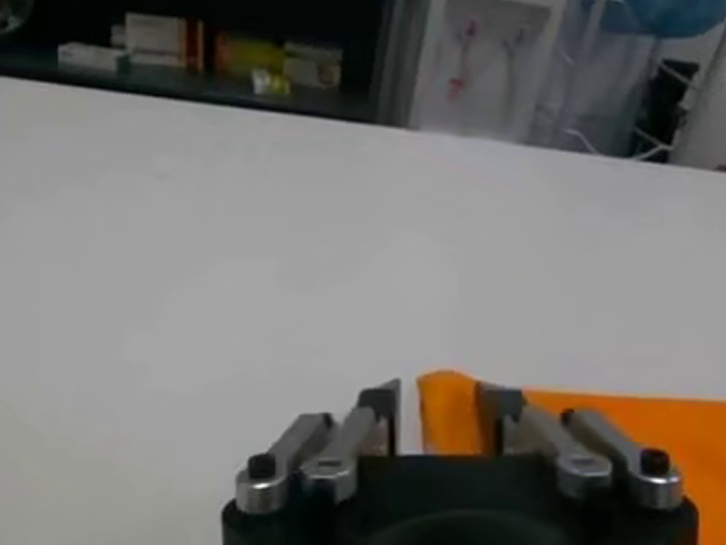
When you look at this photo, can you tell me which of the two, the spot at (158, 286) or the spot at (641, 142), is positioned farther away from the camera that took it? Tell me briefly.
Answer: The spot at (641, 142).
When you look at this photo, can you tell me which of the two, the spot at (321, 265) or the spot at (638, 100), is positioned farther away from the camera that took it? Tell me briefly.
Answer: The spot at (638, 100).
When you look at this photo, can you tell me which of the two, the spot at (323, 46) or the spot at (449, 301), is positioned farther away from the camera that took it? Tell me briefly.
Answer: The spot at (323, 46).
